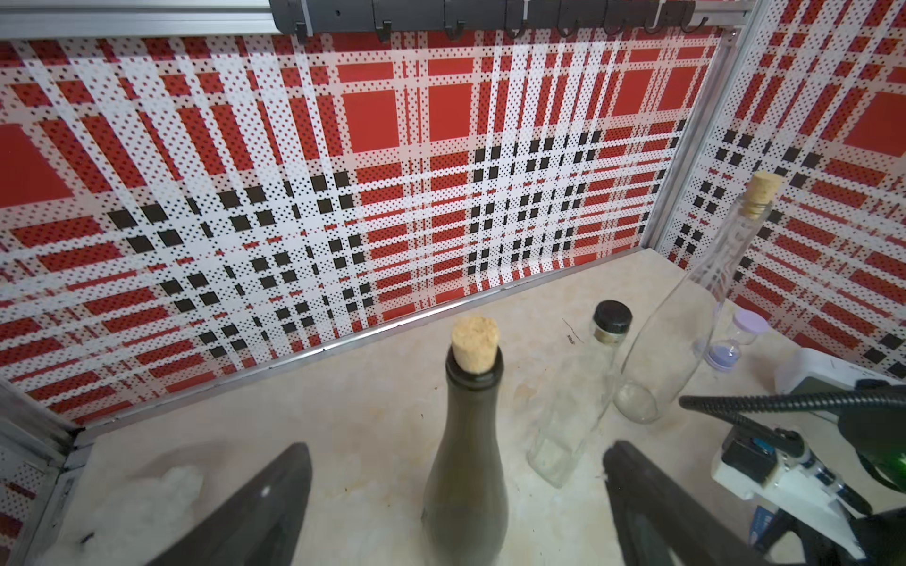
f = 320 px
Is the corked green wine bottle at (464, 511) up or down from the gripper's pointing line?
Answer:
In the gripper frame, the vertical direction toward the corked green wine bottle at (464, 511) is down.
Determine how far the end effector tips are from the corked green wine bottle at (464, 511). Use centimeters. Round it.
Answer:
Around 15 cm to the corked green wine bottle at (464, 511).
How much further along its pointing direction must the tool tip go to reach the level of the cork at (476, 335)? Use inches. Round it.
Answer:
It's 2 in.
